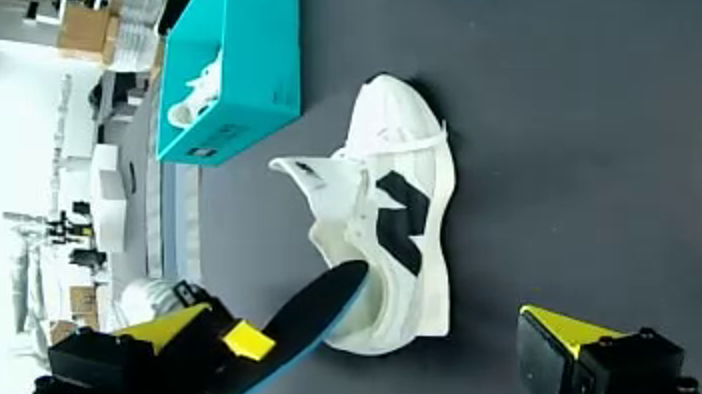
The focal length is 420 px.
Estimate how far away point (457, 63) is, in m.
0.430
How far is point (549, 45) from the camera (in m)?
0.350
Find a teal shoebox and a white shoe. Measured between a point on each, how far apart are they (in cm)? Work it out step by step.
Teal shoebox: at (241, 19), depth ≈ 60.3 cm
White shoe: at (377, 197), depth ≈ 38.8 cm
Gap in the image plane ≈ 32.5 cm
Depth gap = 60.3 − 38.8 = 21.5 cm
Total distance = √(gap in the image plane² + depth gap²) = √(32.5² + 21.5²) = 39.0 cm
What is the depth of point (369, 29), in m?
0.545
